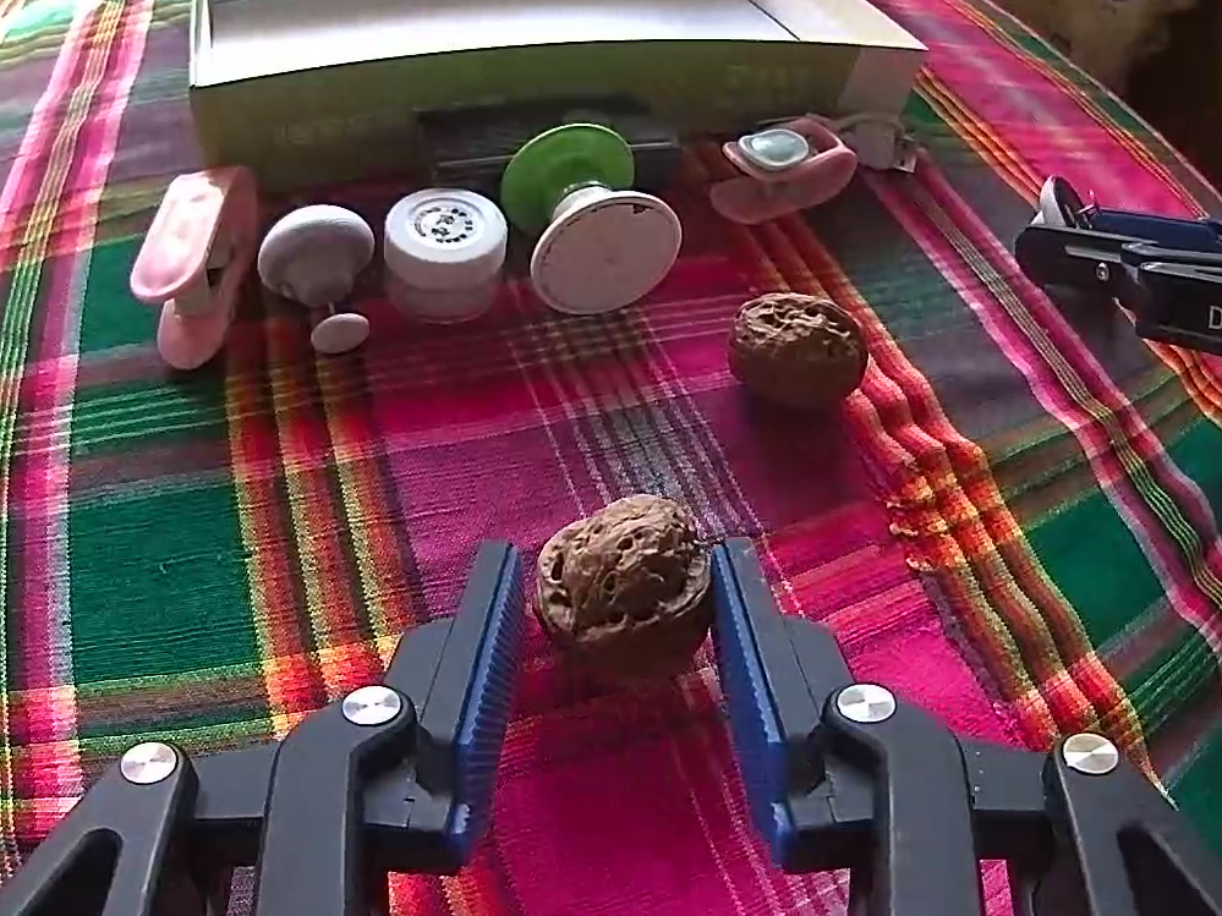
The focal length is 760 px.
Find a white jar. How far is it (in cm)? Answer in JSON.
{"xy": [439, 237], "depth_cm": 15.4}
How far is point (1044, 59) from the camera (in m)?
0.392
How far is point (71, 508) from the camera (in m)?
0.118
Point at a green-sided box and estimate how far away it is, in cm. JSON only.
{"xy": [338, 27], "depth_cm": 24.3}
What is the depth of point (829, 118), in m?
0.246
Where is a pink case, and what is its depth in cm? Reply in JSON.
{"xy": [201, 242], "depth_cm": 13.6}
